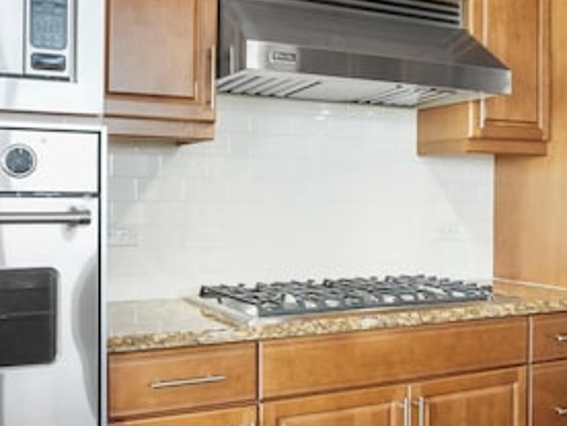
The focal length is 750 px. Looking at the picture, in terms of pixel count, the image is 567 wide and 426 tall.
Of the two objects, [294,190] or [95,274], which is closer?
[95,274]

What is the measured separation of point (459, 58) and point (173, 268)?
1201mm

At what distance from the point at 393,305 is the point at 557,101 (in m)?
1.15

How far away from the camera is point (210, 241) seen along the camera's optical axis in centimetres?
264

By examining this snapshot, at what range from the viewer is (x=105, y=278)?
1.80 m

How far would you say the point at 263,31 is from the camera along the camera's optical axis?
7.25 ft

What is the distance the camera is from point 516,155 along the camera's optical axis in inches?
117

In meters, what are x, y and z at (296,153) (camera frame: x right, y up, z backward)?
(0.05, 0.22, -2.77)

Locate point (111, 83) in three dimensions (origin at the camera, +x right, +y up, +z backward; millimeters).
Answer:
(-480, 364, -2138)

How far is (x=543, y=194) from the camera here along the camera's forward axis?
290 cm

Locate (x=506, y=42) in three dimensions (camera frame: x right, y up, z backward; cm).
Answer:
(84, 64, -276)

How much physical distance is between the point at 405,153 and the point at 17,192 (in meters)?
1.69

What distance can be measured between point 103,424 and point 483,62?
1658mm

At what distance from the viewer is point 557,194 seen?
9.26 ft

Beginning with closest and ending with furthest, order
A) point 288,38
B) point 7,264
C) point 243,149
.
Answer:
point 7,264 → point 288,38 → point 243,149

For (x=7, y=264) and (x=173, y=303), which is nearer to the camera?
(x=7, y=264)

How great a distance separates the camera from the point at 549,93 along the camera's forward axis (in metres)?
2.86

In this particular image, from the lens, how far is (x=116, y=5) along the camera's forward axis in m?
2.13

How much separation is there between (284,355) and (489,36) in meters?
1.46

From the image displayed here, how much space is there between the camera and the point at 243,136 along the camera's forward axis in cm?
268

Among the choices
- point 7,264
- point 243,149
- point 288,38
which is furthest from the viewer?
point 243,149

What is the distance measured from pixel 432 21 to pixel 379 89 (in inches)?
13.7
